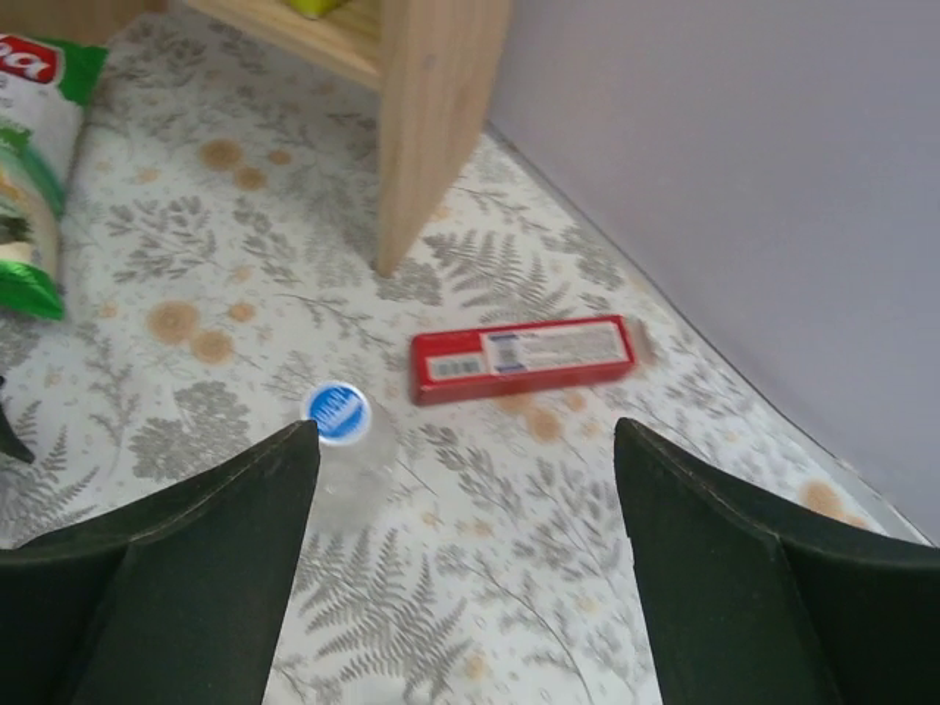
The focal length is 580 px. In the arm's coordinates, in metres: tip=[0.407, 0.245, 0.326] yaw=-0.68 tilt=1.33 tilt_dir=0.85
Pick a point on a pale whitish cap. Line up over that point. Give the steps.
Pale whitish cap: at (341, 410)
Spot straight below the gripper: (402, 568)
Gap right in the picture ~ -0.040 m
Gap up in the picture ~ 0.041 m
Picture right, in the arm's axes = (cos(yaw), sin(yaw)) = (cos(-0.68), sin(-0.68)) = (0.778, -0.629)
Picture up, in the arm's axes = (-sin(yaw), cos(yaw)) = (0.629, 0.778)
Move = gap right * picture right + gap up * picture up = -0.040 * (0.778, -0.629) + 0.041 * (0.629, 0.778) = (-0.005, 0.057) m
New position = tip + move = (0.407, 0.245) + (-0.005, 0.057) = (0.402, 0.302) m
Distance to move = sqrt((-0.005)**2 + 0.057**2) = 0.057 m
Lined up before the move (within 0.02 m)? 0.057 >= 0.02, so no
